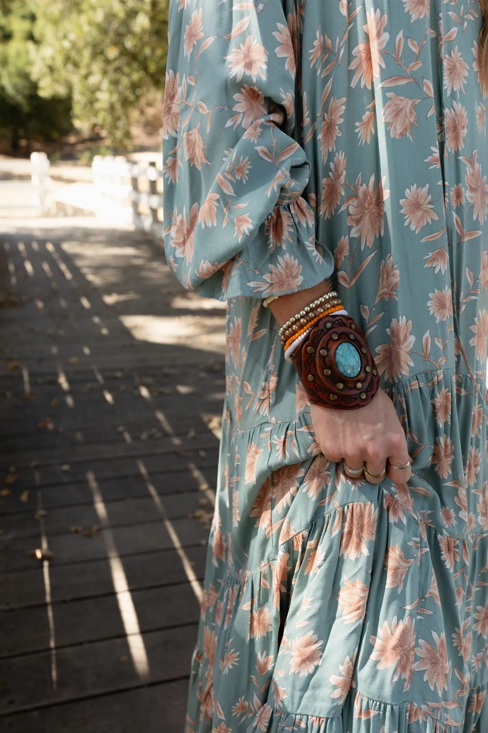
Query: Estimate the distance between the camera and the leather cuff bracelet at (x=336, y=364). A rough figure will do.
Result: 97 cm
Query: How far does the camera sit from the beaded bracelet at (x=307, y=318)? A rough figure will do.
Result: 99 cm
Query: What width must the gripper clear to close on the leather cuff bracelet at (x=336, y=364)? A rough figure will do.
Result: 8 cm
